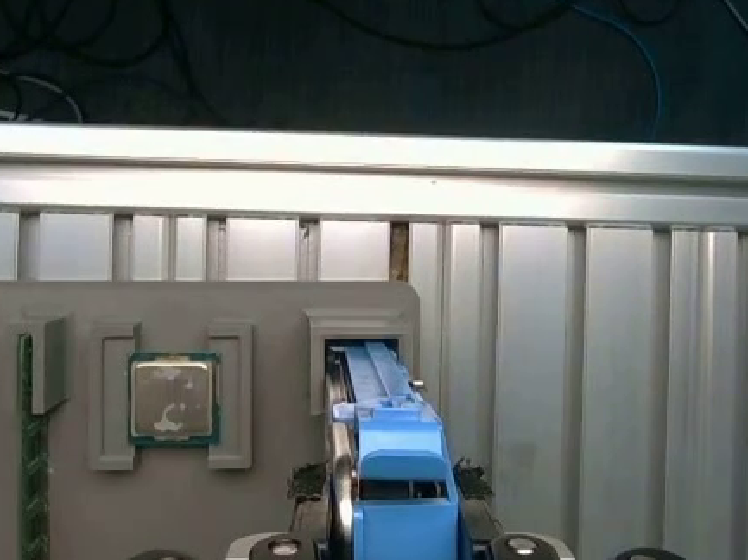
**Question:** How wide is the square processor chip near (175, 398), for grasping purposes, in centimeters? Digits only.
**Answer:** 3.5

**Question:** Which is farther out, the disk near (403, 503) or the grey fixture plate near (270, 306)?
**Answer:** grey fixture plate

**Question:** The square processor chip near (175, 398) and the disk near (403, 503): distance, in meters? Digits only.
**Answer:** 0.160

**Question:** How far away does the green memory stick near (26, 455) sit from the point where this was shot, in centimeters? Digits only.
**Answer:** 25.7

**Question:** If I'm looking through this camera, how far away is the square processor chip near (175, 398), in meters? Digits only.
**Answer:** 0.272

